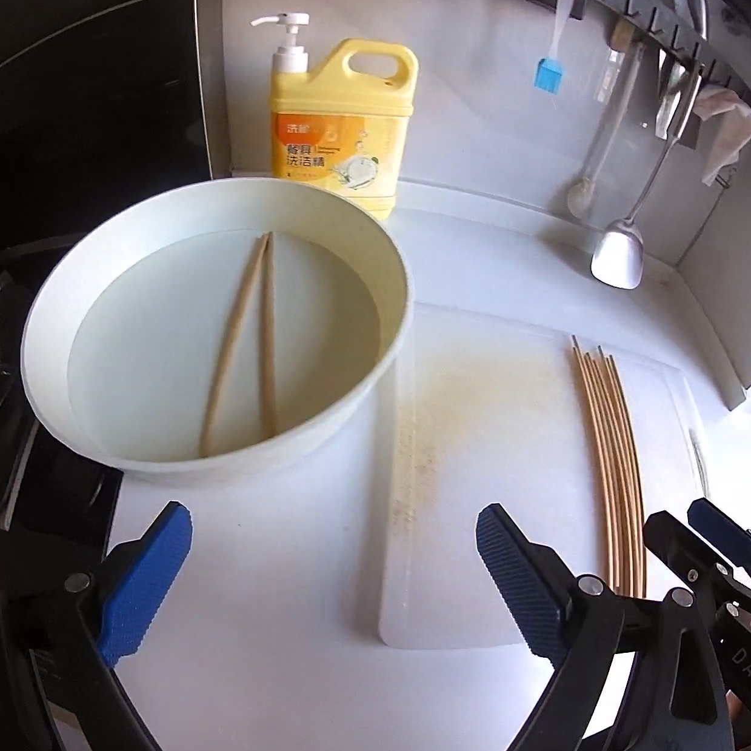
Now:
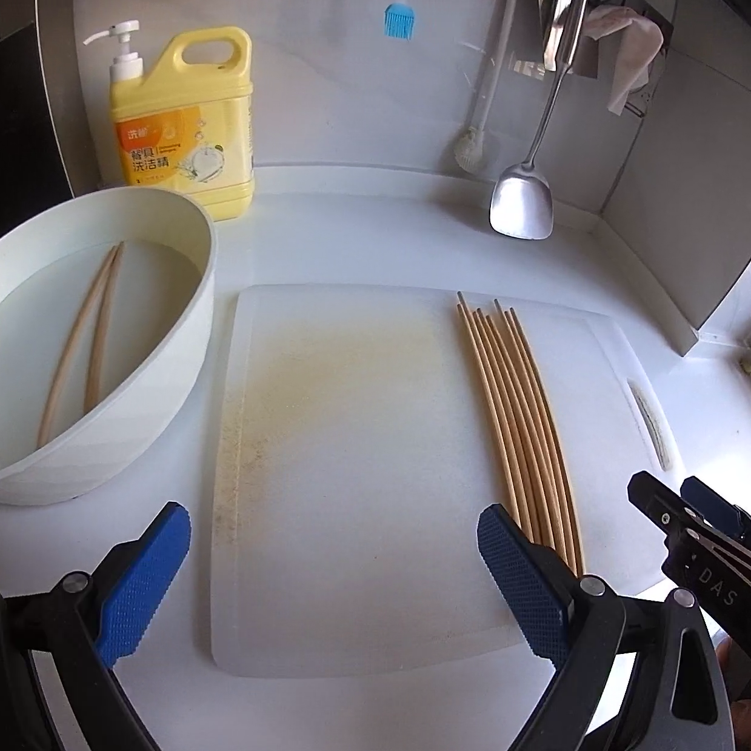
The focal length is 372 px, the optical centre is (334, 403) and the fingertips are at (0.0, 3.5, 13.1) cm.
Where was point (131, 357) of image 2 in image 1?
[308, 358]
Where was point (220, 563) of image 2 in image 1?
[396, 551]
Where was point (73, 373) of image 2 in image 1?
[238, 363]
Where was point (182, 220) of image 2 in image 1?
[347, 226]
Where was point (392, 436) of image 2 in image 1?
[529, 455]
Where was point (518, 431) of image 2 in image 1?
[614, 463]
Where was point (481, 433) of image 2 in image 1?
[589, 460]
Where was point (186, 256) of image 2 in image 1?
[346, 262]
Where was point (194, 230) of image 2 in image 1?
[363, 241]
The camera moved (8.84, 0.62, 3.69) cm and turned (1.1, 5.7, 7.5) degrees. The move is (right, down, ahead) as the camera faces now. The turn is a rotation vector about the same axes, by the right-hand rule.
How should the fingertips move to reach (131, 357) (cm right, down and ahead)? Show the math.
Match in image 1: (308, 358)
Lens distortion: too large to triangulate
Estimated depth: about 22.8 cm
Right of the camera: about -14.0 cm
Down from the camera: about -3.1 cm
Offset = (right, down, depth) - fingertips = (-14.0, -3.1, 22.8) - (0.0, 3.5, 13.1) = (-14.0, -6.6, 9.7) cm
Between the fingers? no
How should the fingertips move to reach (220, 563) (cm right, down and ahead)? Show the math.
Match in image 1: (396, 551)
Lens distortion: too large to triangulate
Estimated depth: about 17.8 cm
Right of the camera: about -6.0 cm
Down from the camera: about 8.5 cm
Offset = (right, down, depth) - fingertips = (-6.0, 8.5, 17.8) - (0.0, 3.5, 13.1) = (-6.0, 5.0, 4.7) cm
Between the fingers? no
